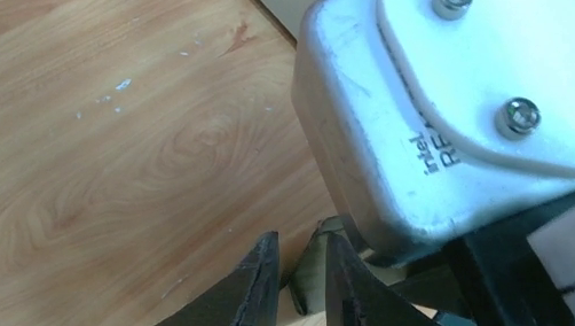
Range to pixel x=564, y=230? 6.2 cm
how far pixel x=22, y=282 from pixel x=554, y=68 21.4 cm
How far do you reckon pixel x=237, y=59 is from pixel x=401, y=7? 22.1 cm
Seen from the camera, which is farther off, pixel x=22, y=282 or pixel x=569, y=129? pixel x=22, y=282
